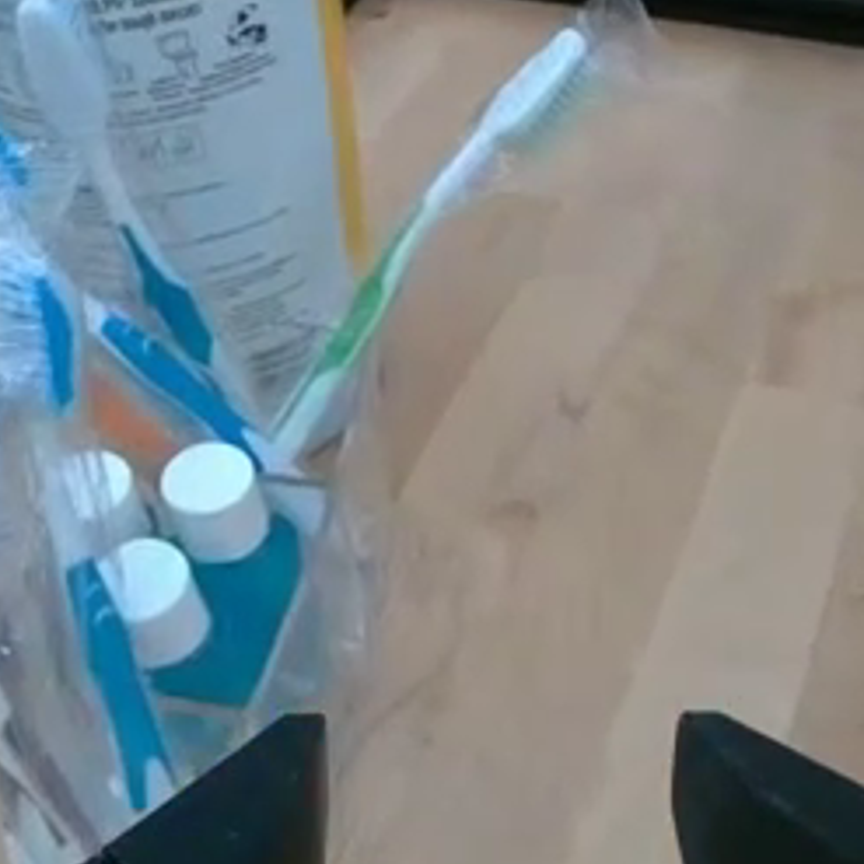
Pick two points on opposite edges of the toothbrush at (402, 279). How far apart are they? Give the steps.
Actual span ≈ 13.3 cm
Edge pixels: (280, 443), (584, 37)
Apparent span = √((584 − 280)² + (443 − 37)²) = 507 px
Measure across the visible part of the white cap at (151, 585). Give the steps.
Actual span ≈ 2.9 cm
Edge pixels: (133, 540), (182, 659)
Apparent span = √((182 − 133)² + (659 − 540)²) = 129 px
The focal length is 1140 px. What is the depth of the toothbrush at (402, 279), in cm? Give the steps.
Depth = focal length × actual span ÷ apparent span = 1140 × 13.3 ÷ 507 = 29.9 cm
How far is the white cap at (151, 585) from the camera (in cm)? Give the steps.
Depth = focal length × actual span ÷ apparent span = 1140 × 2.9 ÷ 129 = 25.6 cm
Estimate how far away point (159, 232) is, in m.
0.312
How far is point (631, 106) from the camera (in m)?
0.510
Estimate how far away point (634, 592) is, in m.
0.352
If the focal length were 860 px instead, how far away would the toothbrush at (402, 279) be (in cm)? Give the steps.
Depth = focal length × actual span ÷ apparent span = 860 × 13.3 ÷ 507 = 22.6 cm
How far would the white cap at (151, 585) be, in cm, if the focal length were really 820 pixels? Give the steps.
Depth = focal length × actual span ÷ apparent span = 820 × 2.9 ÷ 129 = 18.4 cm
